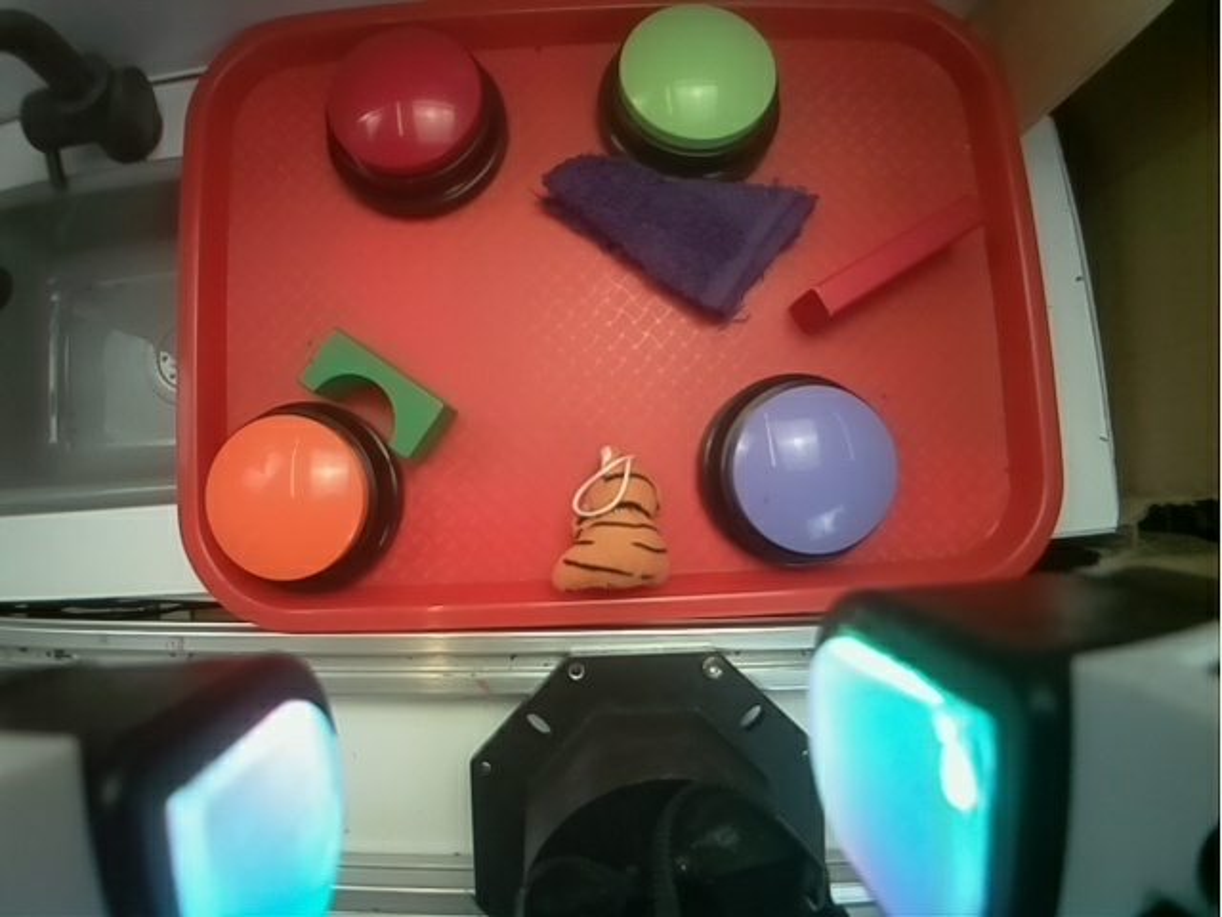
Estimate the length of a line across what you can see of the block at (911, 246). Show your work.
Real size ≈ 10.5 cm
Edge pixels: (797, 321), (976, 204)
Size in pixels = √((976 - 797)² + (321 - 204)²) = 214 px
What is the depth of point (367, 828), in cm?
28.5
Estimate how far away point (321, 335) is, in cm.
30.4
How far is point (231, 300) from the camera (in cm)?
30.5
